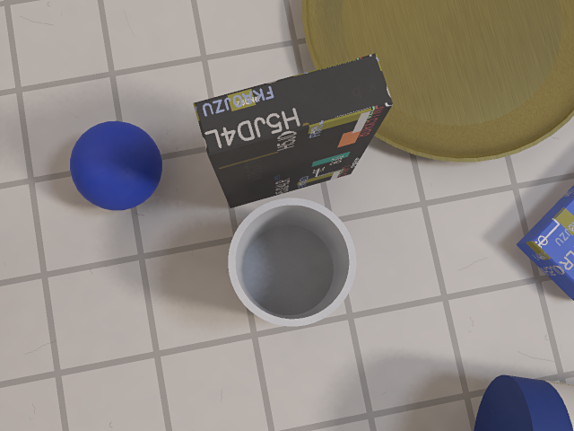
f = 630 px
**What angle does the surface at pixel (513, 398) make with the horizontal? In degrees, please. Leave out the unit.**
90

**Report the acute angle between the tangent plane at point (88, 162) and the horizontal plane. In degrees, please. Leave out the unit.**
24

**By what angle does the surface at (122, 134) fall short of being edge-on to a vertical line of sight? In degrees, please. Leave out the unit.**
53

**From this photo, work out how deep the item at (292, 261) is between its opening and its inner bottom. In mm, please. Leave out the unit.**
56

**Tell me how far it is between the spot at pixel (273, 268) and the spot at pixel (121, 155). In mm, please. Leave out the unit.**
86

